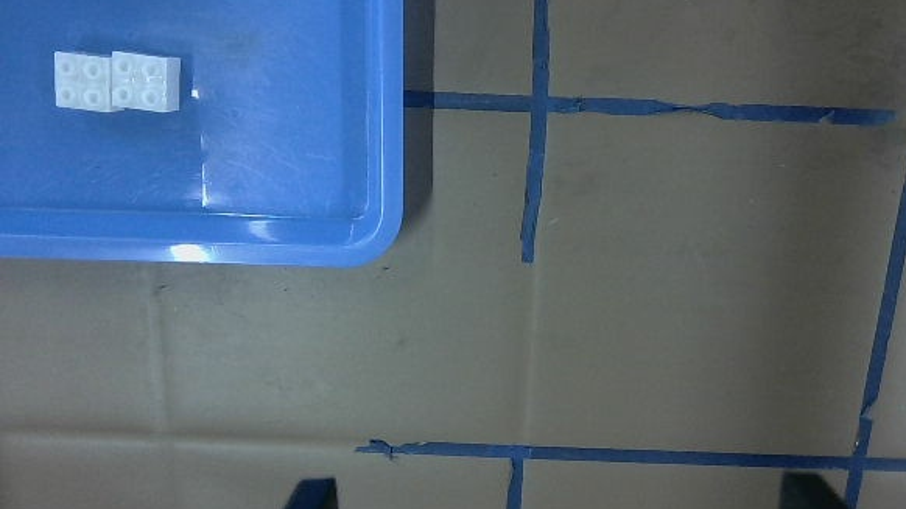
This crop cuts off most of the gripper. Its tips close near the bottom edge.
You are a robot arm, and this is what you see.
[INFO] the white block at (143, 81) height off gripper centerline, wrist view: up: 115 mm
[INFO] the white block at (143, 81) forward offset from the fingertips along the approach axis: 273 mm
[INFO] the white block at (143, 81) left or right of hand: left
